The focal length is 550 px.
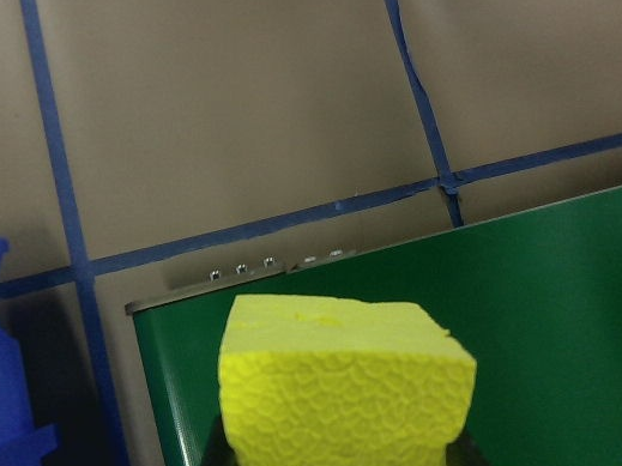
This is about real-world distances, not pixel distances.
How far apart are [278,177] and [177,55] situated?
0.346 ft

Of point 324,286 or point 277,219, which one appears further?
point 277,219

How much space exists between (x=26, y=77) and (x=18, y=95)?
1.3 centimetres

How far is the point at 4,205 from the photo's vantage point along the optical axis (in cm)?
33.1

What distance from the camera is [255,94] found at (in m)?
0.369

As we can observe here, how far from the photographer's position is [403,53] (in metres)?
0.392

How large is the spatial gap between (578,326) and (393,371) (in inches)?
8.27

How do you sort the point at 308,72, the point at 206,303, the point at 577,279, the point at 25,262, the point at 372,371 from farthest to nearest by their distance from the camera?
1. the point at 308,72
2. the point at 25,262
3. the point at 577,279
4. the point at 206,303
5. the point at 372,371

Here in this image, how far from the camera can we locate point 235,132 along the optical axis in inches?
14.25

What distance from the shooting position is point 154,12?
37.0 centimetres

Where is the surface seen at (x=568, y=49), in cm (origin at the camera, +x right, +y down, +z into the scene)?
(18.8, -13.4, 41.3)

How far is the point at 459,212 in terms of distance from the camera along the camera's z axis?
0.375m

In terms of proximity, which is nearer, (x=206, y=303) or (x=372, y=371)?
(x=372, y=371)

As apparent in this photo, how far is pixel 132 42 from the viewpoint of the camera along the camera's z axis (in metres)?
0.363

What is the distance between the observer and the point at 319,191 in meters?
0.363

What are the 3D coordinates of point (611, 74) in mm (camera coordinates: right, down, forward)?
(220, -116, 415)

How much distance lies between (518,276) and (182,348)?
179 millimetres

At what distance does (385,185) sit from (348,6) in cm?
13.1

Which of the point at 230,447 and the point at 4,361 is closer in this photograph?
the point at 230,447

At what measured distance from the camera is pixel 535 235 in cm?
30.6

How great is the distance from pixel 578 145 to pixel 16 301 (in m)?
0.385

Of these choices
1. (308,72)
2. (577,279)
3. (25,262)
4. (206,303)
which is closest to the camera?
(206,303)

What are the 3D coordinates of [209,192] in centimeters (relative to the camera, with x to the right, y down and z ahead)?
(-6.5, -2.6, 35.1)
